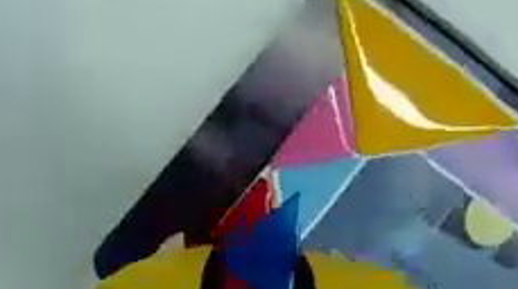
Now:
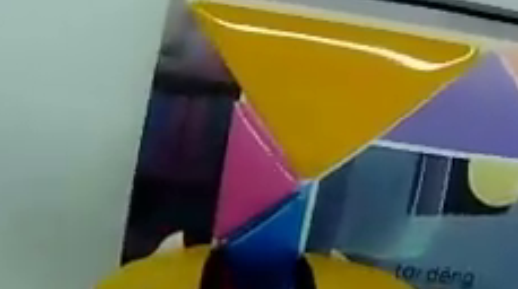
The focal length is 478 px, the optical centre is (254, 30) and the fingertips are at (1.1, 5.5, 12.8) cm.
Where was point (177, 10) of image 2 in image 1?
out of view
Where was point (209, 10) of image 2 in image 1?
[349, 1]
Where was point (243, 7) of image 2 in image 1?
[376, 11]
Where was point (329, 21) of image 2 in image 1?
[429, 51]
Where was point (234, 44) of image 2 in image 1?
[358, 33]
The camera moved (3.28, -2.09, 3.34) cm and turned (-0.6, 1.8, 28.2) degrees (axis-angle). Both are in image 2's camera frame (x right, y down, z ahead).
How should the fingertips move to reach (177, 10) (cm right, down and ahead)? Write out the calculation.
In image 1: out of view, so can't triangulate
Depth ≈ 14.1 cm
Right of the camera = (x - centre x) · depth / focal length = (177 - 254) · 14.1 / 478 = -2.3 cm
Down from the camera = (y - centre y) · depth / focal length = (10 - 30) · 14.1 / 478 = -0.6 cm
From the fingertips = (right, down, depth) - fingertips = (-2.3, -0.6, 14.1) - (1.1, 5.5, 12.8) = (-3.4, -6.1, 1.3) cm
Would closing now pinch that exact spot? no
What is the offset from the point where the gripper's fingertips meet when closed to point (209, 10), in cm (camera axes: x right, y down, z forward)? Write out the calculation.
In image 1: (349, 1)
Lens distortion: small
With the camera's turn undone = (349, 1) rotated by (0.6, -1.8, -28.2) degrees = (308, -41)
Parallax in x = 308 - 209 = 99 px
Pixels from centre = 308 - 254 = 54 px
Depth = (focal length · move right - pixels from centre · move ahead) / parallax = (478 · 3.28 - 54 · 3.34) / 99 = (1567.84 - 180.36) / 99 = 1387.48 / 99 = 14.0 cm
Right of the camera = (x - centre x) · depth / focal length = (209 - 254) · 14.0 / 478 = -1.3 cm
Down from the camera = (y - centre y) · depth / focal length = (10 - 30) · 14.0 / 478 = -0.6 cm
From the fingertips = (right, down, depth) - fingertips = (-1.3, -0.6, 14.0) - (1.1, 5.5, 12.8) = (-2.4, -6.1, 1.2) cm
Would closing now pinch that exact spot? no
